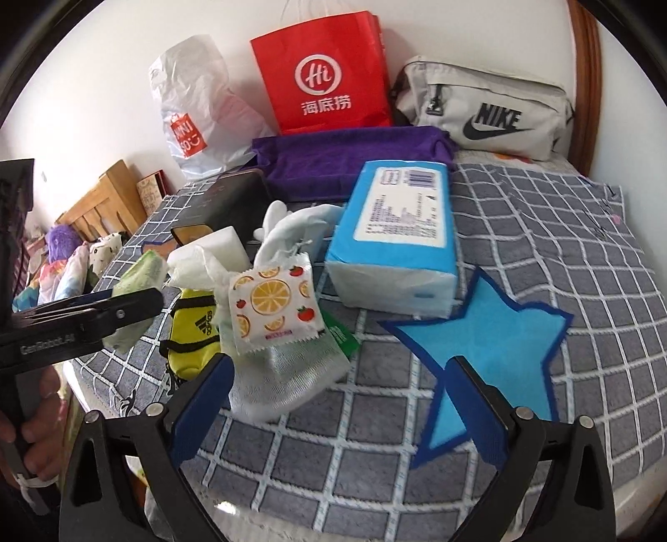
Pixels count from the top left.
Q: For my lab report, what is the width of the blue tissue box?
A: about 8.7 cm
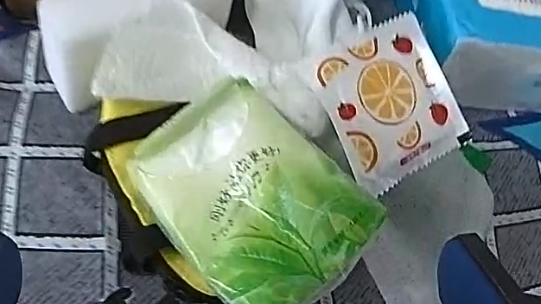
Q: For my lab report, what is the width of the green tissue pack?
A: about 5.4 cm
